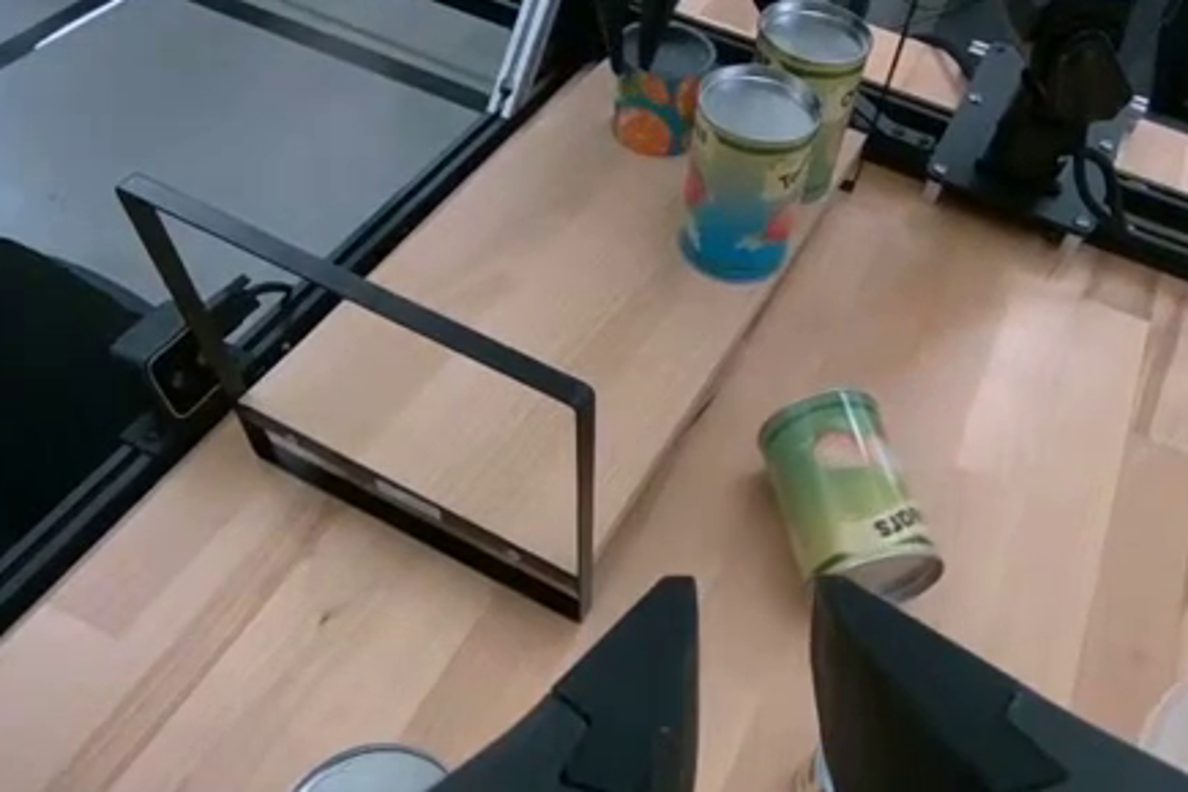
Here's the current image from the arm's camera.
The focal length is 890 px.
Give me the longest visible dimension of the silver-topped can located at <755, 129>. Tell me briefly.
Around 0.114 m long.
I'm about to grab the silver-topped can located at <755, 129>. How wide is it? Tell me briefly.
About 0.062 m.
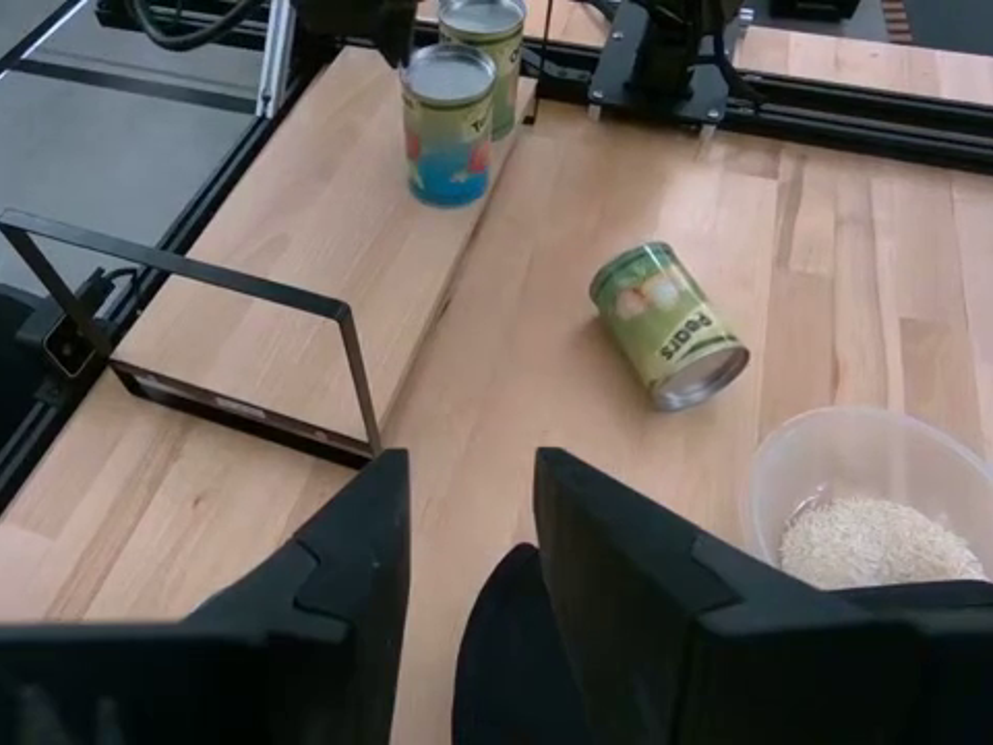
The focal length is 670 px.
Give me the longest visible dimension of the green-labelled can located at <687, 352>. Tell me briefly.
Around 0.117 m long.
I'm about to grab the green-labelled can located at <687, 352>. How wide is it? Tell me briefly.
About 0.060 m.
